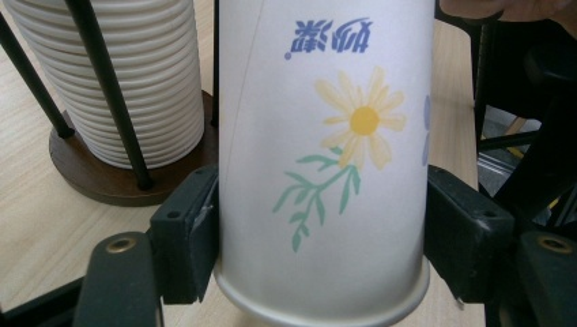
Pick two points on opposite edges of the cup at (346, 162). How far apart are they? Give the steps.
Actual span ≈ 4.5 cm
Edge pixels: (220, 161), (426, 164)
Apparent span = √((426 - 220)² + (164 - 161)²) = 206 px
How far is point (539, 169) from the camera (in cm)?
38.4
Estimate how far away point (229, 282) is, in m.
0.070
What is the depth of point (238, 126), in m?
0.061
